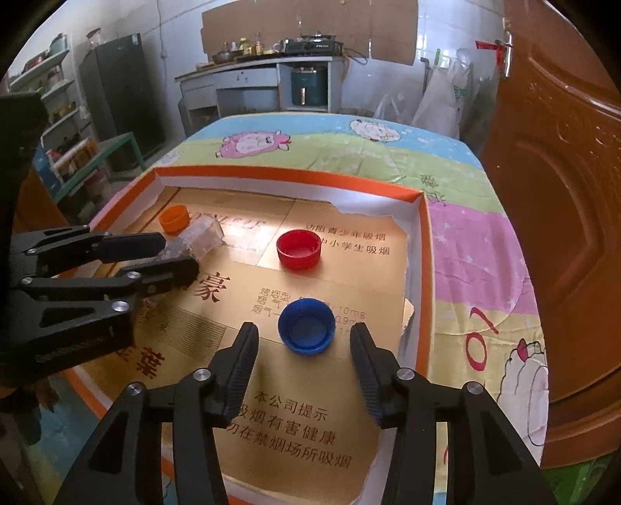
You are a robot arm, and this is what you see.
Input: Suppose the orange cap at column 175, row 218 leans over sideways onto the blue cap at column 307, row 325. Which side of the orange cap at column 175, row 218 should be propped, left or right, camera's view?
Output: right
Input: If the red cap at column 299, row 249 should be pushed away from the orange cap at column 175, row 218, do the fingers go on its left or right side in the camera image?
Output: left
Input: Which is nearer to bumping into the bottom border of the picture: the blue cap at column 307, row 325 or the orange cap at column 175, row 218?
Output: the blue cap
